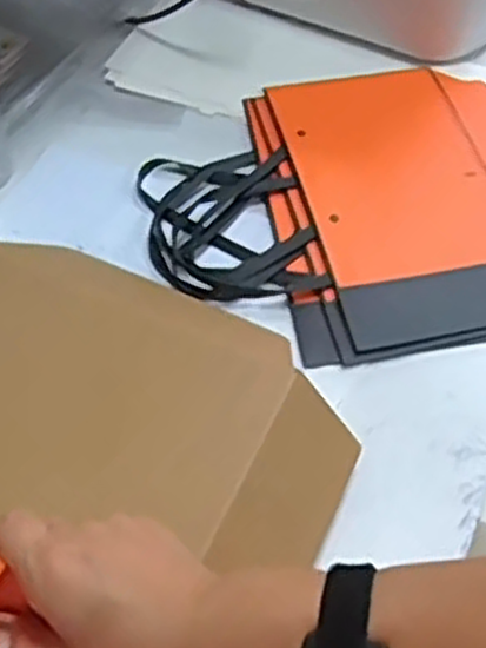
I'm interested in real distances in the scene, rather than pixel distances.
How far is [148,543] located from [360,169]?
1.510ft

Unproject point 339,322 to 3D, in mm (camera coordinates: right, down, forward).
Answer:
(76, -2, 712)

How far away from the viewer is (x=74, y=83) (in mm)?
896

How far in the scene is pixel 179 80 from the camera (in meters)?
0.893

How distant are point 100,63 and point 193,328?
0.413 meters

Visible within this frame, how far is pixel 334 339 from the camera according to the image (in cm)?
70.4

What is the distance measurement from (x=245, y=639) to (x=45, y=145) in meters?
0.577

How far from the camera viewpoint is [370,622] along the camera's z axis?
378 millimetres

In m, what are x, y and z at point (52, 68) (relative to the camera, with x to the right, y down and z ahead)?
(-0.199, -0.265, 0.922)

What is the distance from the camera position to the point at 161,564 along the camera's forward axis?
0.427m

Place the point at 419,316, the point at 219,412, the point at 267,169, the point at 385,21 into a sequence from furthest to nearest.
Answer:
1. the point at 385,21
2. the point at 267,169
3. the point at 419,316
4. the point at 219,412

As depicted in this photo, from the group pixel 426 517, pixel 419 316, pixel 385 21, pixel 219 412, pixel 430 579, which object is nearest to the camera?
pixel 430 579

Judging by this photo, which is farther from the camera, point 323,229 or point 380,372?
point 323,229

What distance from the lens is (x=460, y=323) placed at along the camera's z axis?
28.15 inches

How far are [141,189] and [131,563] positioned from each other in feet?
1.455

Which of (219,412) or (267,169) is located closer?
(219,412)

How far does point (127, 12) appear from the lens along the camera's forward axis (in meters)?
0.936

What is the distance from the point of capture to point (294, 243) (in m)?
0.758

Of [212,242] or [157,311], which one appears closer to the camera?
[157,311]

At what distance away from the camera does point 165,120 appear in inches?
33.72

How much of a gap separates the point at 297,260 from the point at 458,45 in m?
0.342

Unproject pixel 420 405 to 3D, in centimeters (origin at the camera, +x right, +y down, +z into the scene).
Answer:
(13.3, 6.0, 67.5)

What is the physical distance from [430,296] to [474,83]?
28.6cm
